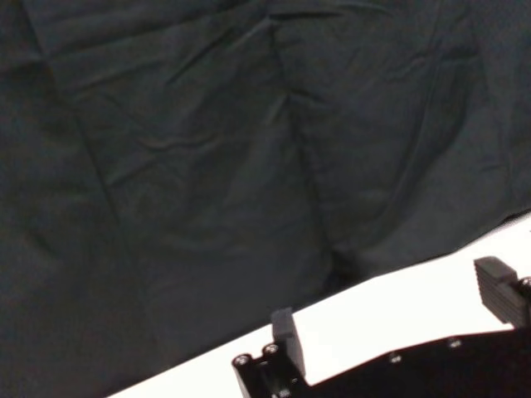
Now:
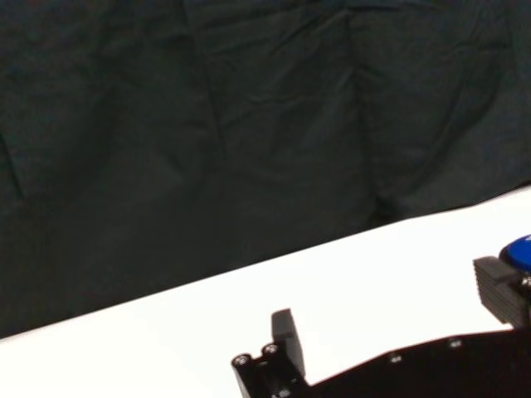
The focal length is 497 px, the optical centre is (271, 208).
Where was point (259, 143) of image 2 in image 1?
[168, 203]
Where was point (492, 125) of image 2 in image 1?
[465, 153]
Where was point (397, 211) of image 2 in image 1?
[359, 268]
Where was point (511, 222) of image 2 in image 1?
hidden
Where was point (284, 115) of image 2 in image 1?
[199, 163]
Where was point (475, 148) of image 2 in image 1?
[448, 182]
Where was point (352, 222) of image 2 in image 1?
[304, 290]
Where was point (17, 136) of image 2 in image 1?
out of view
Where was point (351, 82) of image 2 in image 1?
[285, 112]
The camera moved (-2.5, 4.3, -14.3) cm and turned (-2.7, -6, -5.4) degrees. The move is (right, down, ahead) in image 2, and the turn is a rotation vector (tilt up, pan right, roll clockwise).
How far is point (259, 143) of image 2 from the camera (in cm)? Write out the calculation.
Match in image 1: (168, 203)
Lens distortion: small
Without the rotation = (168, 203) rotated by (2.7, 6, 5.4) degrees = (223, 173)
Parallax in x = 223 − 259 = -36 px
Pixels from centre = 223 − 271 = -48 px
Depth = (focal length × move right − pixels from centre × move ahead) ÷ parallax = (497 × (-2.5) − (-48) × (-14.3)) ÷ (-36) = (-1242.5 − 686.4) ÷ (-36) = -1928.9 ÷ (-36) = 53.6 cm
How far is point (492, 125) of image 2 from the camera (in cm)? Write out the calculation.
Match in image 1: (465, 153)
Lens distortion: small
Without the rotation = (465, 153) rotated by (2.7, 6, 5.4) degrees = (535, 148)
Parallax in x = 535 − 492 = 43 px
Pixels from centre = 535 − 271 = 264 px
Depth = (focal length × move right − pixels from centre × move ahead) ÷ parallax = (497 × (-2.5) − 264 × (-14.3)) ÷ 43 = (-1242.5 − (-3775.2)) ÷ 43 = 2532.7 ÷ 43 = 58.9 cm
